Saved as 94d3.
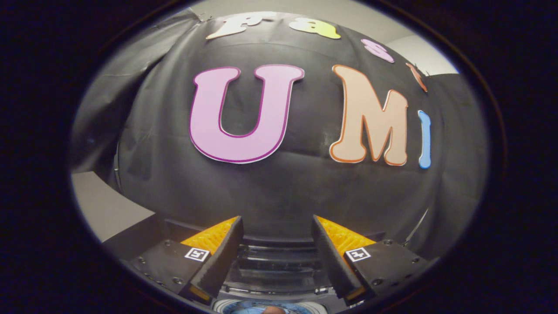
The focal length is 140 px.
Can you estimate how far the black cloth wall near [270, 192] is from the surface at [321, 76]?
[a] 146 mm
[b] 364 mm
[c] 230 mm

b

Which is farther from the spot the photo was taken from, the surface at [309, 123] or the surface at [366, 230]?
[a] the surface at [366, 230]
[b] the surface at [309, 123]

a

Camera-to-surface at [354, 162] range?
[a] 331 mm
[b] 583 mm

a

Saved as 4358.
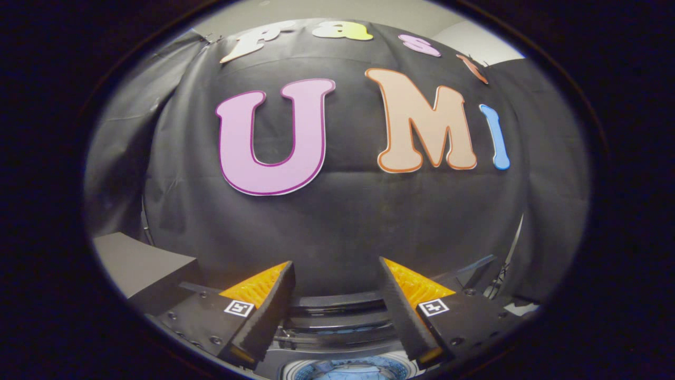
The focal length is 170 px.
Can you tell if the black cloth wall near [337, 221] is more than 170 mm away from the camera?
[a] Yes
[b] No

a

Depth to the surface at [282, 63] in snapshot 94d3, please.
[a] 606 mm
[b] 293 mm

b

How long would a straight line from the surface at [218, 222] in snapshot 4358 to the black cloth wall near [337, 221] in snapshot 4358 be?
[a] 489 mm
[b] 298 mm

b

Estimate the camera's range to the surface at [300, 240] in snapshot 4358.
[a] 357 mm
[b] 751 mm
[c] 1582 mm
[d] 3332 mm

a

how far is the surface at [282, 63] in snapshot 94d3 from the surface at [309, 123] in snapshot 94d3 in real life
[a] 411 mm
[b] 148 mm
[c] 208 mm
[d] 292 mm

c

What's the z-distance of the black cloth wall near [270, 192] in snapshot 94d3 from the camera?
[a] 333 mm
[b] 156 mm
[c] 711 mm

a

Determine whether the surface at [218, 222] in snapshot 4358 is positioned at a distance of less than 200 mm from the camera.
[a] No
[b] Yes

a

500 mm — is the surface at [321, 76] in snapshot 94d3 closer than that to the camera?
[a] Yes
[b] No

a

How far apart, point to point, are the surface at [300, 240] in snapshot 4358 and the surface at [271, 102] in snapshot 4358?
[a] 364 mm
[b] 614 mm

a

